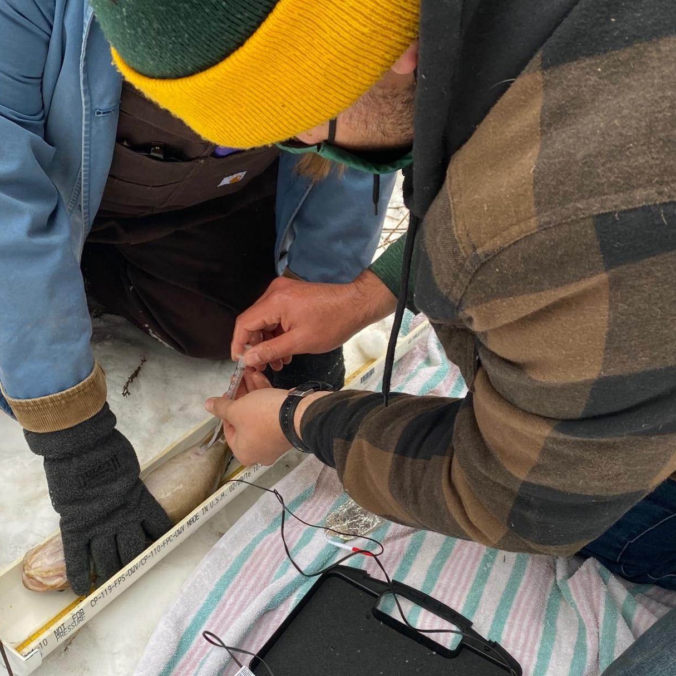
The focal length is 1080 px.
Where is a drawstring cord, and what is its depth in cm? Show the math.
Location: (400, 309)
Endpoints: (384, 404), (415, 215)
Apparent size = √((415 - 384)² + (404 - 215)²) = 192 px
True size ≈ 16.0 cm
Distance from the camera = focal length · true size / apparent size = 1080 · 16.0 / 192 = 90.0 cm
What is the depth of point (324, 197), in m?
1.386
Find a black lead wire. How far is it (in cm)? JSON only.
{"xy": [400, 610], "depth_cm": 126.5}
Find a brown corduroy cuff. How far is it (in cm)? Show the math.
Location: (62, 405)
Endpoints: (18, 421), (106, 389)
Apparent size = √((106 - 18)² + (421 - 389)²) = 94 px
True size ≈ 10.4 cm
Distance from the camera = focal length · true size / apparent size = 1080 · 10.4 / 94 = 119.5 cm
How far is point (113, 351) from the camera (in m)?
1.569
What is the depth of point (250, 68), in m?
0.733
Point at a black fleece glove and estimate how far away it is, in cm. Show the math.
Location: (98, 499)
Endpoints: (80, 423), (114, 572)
Apparent size = √((114 - 80)² + (572 - 423)²) = 153 px
True size ≈ 18.0 cm
Distance from the camera = focal length · true size / apparent size = 1080 · 18.0 / 153 = 127.1 cm
